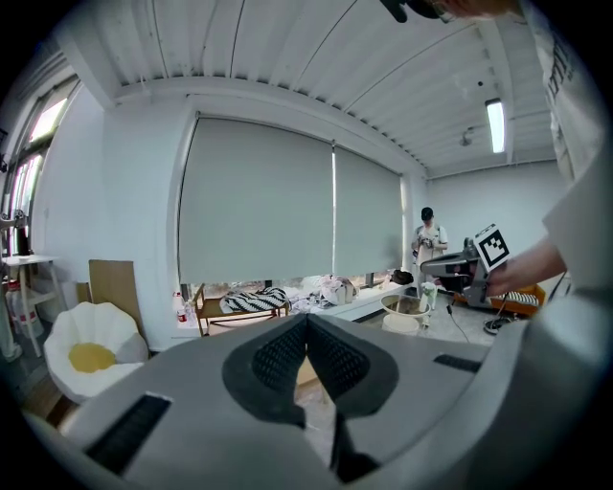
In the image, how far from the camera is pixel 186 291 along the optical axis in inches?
47.78

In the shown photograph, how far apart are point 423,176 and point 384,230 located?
1.865 metres

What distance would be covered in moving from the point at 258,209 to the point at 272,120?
1103 mm

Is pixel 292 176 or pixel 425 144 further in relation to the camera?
pixel 425 144

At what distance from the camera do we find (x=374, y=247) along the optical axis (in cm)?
218.0

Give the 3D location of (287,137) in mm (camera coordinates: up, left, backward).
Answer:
(1292, 211, -1486)

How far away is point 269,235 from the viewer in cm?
147.8

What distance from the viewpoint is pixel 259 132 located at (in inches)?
52.95

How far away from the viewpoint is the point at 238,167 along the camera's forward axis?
1.301 meters

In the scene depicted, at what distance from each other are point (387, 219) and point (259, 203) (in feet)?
6.841

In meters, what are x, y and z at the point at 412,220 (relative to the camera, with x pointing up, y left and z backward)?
(0.482, -2.055, -2.407)

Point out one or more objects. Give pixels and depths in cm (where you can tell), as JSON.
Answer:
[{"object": "table", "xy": [305, 371], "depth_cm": 66.9}, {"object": "person", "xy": [427, 238]}]

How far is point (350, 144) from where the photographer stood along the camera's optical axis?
180.4 centimetres

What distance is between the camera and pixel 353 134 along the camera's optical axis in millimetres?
1649

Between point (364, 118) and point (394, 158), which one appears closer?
point (364, 118)

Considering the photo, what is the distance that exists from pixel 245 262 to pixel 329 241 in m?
1.007

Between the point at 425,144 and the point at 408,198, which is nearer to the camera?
the point at 425,144

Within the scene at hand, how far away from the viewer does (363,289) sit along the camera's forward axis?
2185 millimetres
